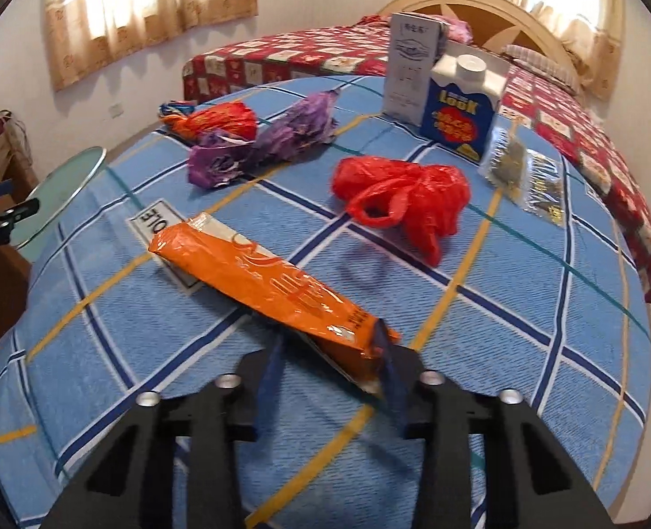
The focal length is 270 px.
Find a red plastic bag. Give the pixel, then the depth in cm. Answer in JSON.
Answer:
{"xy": [400, 197], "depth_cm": 12.7}

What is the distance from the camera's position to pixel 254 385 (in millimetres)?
78

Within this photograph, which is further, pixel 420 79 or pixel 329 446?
pixel 420 79

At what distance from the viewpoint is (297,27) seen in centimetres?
179.1

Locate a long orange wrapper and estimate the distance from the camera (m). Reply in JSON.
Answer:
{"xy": [263, 276], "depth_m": 0.119}

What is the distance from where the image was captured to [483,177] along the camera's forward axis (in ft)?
0.686

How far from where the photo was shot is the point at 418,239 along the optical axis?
0.146 m

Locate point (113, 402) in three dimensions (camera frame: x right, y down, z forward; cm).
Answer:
(-10.8, 7.1, 9.4)

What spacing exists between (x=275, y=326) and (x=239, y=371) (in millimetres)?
46

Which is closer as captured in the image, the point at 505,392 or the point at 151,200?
the point at 505,392

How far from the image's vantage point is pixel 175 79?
1360 millimetres

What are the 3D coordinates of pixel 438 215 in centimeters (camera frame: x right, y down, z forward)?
(6.0, -2.6, 13.7)

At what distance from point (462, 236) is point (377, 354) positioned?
0.362 ft

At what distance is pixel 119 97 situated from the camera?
3.615ft

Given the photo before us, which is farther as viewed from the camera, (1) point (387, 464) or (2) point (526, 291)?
(2) point (526, 291)

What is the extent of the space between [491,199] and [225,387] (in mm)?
225

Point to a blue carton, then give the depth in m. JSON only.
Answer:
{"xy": [462, 104], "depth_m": 0.206}

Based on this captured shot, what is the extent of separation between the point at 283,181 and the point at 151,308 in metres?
0.129

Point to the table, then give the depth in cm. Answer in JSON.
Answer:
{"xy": [484, 334], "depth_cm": 12.5}

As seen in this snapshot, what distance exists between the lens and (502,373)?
11.1cm

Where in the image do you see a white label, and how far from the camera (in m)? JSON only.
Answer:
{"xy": [153, 223], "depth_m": 0.171}

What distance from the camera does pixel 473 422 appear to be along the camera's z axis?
62 millimetres

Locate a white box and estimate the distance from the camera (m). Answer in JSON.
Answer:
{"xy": [411, 75], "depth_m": 0.228}
